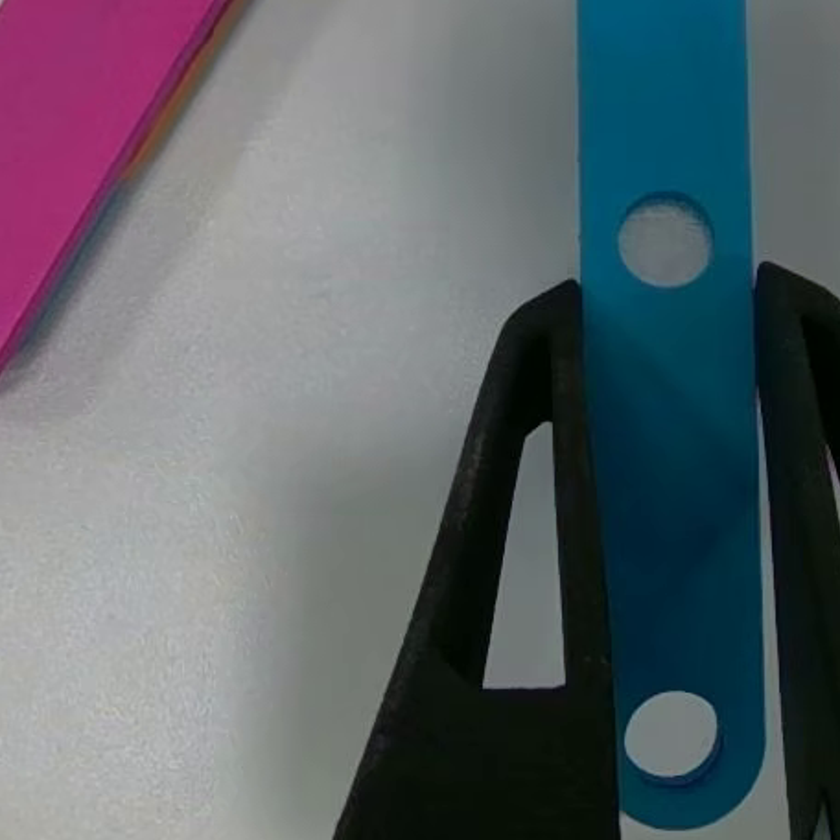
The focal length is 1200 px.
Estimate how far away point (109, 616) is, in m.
0.139
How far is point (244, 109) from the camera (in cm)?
14.3
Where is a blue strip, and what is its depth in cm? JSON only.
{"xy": [662, 23], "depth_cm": 12.9}
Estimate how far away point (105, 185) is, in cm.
13.3
